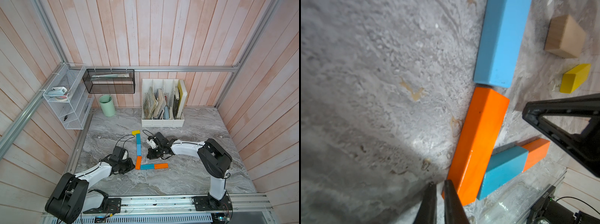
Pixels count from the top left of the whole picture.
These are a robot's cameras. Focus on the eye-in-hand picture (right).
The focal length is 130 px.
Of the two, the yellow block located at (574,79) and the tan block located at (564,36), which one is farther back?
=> The yellow block is further.
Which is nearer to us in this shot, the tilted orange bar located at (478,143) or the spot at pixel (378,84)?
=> Looks like the spot at pixel (378,84).
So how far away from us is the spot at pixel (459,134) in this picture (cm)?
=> 9.9 centimeters, roughly.
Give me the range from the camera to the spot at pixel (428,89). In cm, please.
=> The spot at pixel (428,89) sits about 7.3 centimeters away.
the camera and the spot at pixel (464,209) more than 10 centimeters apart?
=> Yes.
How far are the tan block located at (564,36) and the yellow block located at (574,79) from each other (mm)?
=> Approximately 104 millimeters.
